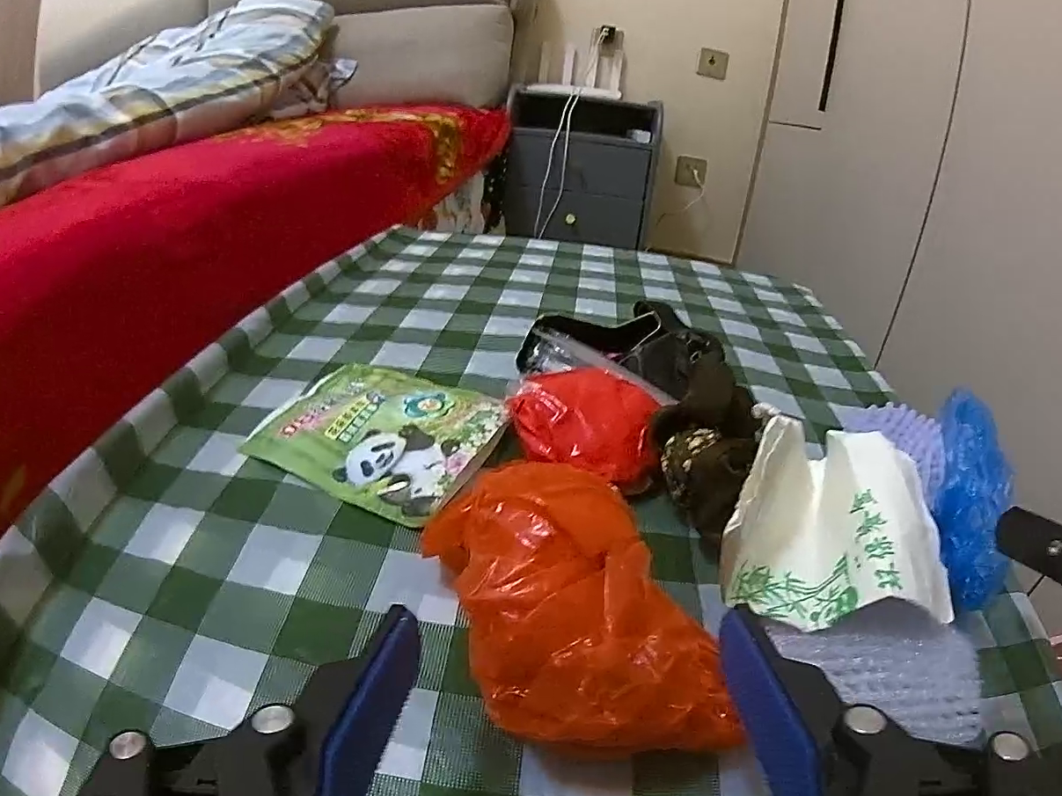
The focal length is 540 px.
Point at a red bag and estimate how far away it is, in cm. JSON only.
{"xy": [582, 419], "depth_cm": 23.2}
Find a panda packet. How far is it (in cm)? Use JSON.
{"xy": [388, 446], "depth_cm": 23.5}
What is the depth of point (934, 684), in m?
0.143
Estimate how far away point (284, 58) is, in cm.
69.7
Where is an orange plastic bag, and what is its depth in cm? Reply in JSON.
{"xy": [573, 604], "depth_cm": 11.2}
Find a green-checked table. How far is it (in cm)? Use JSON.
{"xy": [133, 604], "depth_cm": 15.3}
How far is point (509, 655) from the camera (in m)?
0.112
